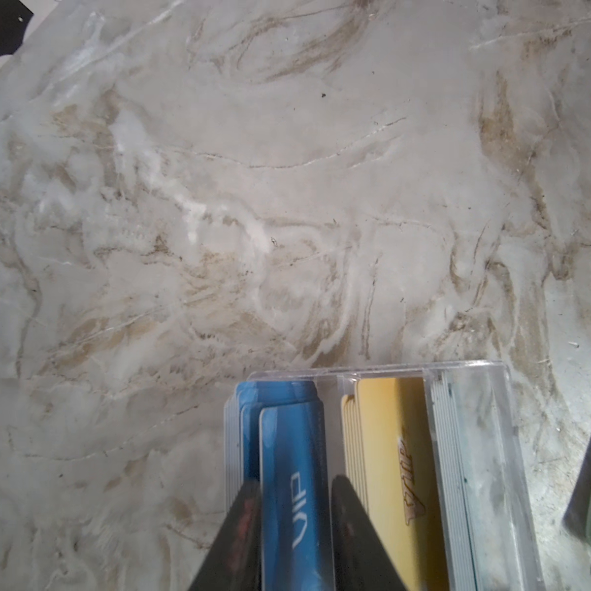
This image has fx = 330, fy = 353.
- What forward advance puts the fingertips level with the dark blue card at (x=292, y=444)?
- Around 1.4 cm.
